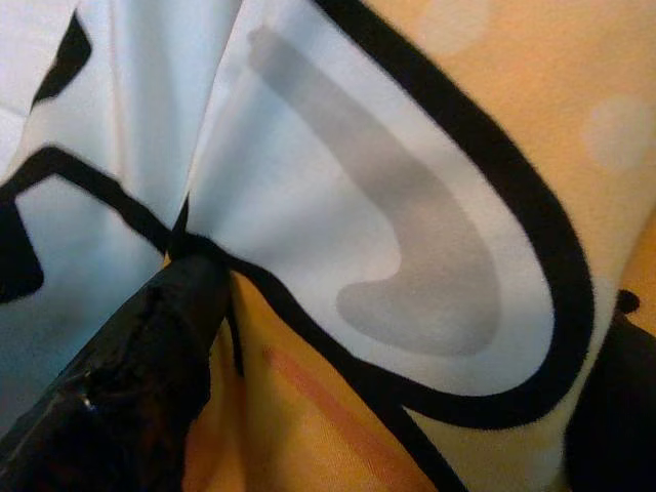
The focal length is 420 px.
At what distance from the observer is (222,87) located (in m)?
0.079

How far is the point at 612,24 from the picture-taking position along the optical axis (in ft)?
0.190

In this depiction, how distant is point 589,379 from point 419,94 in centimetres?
5.0

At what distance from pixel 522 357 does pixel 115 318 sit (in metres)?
0.066

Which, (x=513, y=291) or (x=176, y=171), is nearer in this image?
(x=513, y=291)

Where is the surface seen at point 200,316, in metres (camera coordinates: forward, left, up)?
(0.077, 0.024, -0.014)

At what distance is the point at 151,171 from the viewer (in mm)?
92

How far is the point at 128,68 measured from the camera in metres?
0.089

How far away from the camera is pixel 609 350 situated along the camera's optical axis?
0.061 m

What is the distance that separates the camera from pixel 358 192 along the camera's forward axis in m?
0.071

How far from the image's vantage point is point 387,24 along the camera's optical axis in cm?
6.3

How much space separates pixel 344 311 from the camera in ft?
0.255

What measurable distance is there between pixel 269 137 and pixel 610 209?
2.21 inches

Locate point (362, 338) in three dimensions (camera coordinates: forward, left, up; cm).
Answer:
(7.7, -0.6, -1.8)

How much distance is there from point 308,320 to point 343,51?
4.9 cm

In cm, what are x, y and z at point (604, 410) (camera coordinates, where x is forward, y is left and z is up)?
(6.1, -4.1, -2.5)

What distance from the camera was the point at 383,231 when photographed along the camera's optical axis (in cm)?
7.1

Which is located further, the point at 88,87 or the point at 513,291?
the point at 88,87

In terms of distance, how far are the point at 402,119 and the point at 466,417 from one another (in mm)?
50

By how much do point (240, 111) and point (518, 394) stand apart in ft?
0.223
